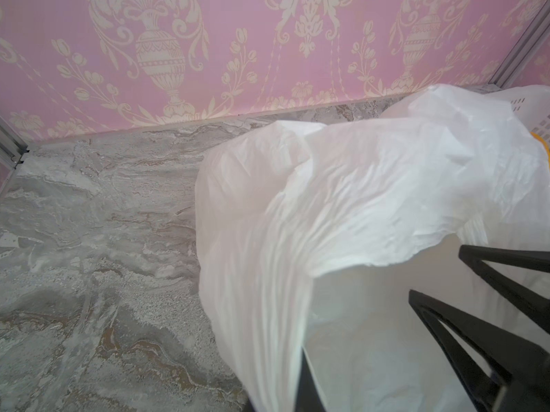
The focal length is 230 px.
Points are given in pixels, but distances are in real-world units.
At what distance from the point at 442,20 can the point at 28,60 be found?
2.616ft

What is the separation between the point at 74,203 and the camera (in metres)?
0.381

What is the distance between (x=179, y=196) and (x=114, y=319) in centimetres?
17.7

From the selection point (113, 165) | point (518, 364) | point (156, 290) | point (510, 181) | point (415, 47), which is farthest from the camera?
point (415, 47)

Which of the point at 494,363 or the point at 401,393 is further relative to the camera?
the point at 401,393

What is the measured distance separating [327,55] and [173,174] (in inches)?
15.46

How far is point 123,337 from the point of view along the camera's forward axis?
274 mm

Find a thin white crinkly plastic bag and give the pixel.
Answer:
[367,199]

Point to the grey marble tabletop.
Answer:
[81, 250]

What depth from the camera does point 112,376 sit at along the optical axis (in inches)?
9.99

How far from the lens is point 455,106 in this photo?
15.2 cm

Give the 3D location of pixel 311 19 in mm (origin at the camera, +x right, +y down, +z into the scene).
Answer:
(70, -332, 433)

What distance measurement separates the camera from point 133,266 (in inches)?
12.65

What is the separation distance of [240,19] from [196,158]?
24.5 cm

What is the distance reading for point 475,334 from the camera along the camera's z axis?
0.422 ft

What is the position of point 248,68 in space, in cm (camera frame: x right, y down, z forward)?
(-5.4, -26.5, 47.5)

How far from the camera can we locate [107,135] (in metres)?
0.480

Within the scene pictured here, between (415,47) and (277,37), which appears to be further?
(415,47)

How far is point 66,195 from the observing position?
1.279ft
